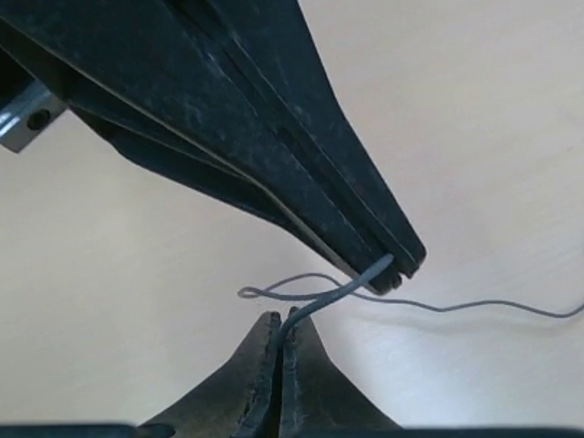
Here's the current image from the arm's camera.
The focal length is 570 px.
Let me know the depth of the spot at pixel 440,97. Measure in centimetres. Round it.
about 39 centimetres
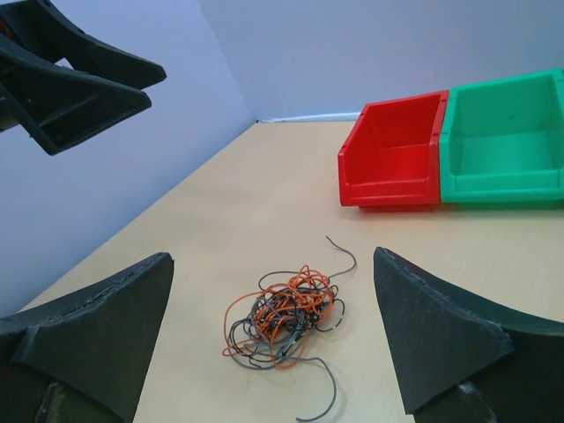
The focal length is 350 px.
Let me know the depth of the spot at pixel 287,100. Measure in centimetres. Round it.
about 84 centimetres
